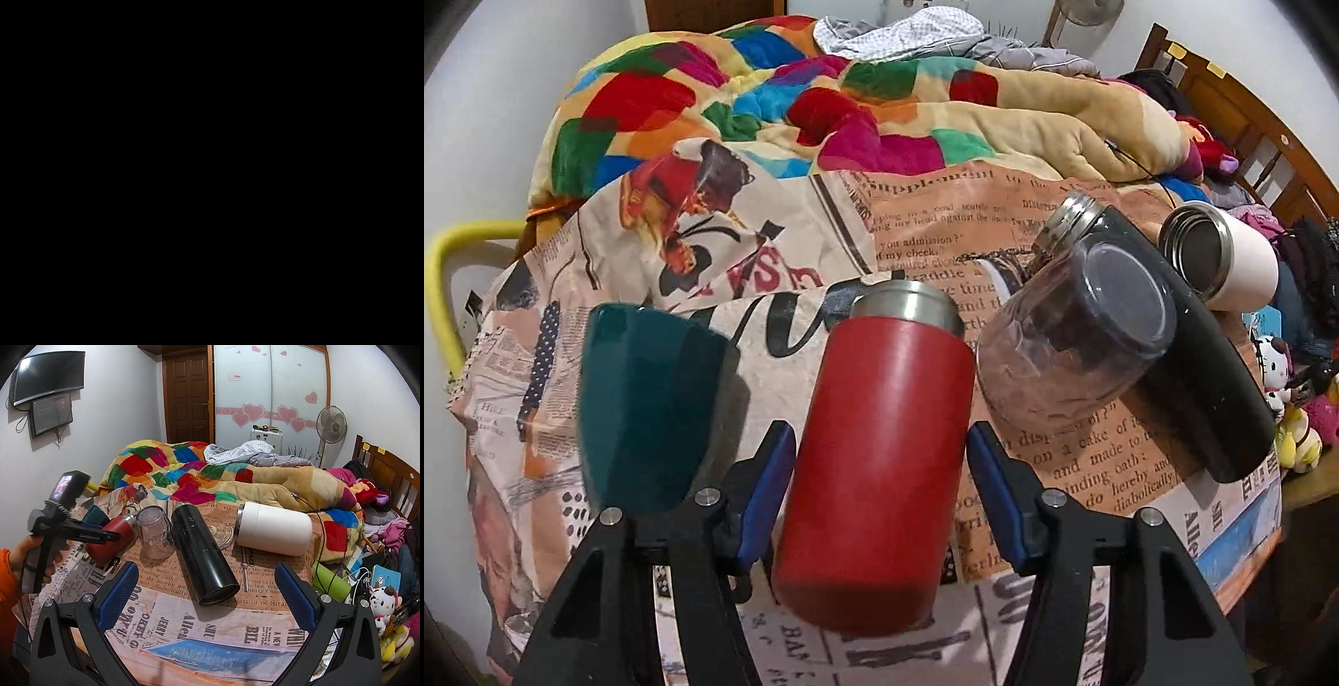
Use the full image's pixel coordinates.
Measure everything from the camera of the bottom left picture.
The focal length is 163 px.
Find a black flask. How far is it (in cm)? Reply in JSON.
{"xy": [204, 555], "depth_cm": 23.0}
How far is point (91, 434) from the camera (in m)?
1.137
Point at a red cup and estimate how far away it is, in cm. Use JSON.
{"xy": [104, 552], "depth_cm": 26.9}
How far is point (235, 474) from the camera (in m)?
0.724
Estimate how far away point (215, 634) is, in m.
0.189
